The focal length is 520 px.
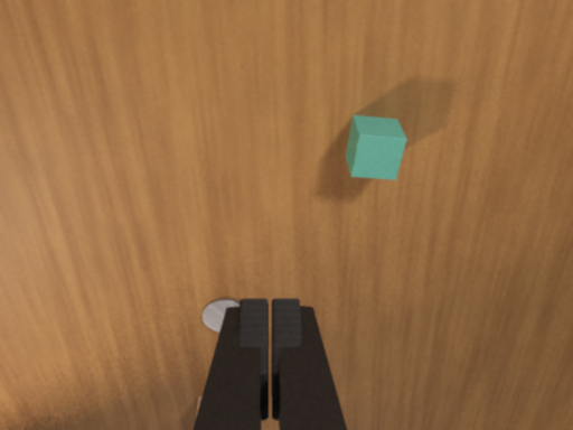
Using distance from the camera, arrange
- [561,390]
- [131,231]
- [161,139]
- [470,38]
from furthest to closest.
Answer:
[561,390]
[131,231]
[161,139]
[470,38]

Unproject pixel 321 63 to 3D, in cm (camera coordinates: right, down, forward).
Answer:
(1.4, -6.2, 21.4)

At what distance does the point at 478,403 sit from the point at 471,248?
5.36 inches

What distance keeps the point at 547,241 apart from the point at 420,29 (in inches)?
5.34

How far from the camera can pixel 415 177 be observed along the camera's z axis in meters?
0.247

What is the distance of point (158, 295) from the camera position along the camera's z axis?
0.284 metres

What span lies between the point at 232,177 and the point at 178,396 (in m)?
0.167

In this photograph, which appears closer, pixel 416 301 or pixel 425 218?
pixel 425 218

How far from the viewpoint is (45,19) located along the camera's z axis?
20.1 centimetres

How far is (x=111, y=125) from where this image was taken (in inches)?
8.94

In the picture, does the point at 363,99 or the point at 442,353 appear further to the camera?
the point at 442,353

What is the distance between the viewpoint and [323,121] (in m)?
0.229

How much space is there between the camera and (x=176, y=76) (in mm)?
216

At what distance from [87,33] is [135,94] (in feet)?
0.096

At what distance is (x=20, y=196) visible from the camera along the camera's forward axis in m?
0.246

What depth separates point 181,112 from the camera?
0.737 feet

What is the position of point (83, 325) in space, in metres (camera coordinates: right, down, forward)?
(-0.115, 0.062, 0.295)
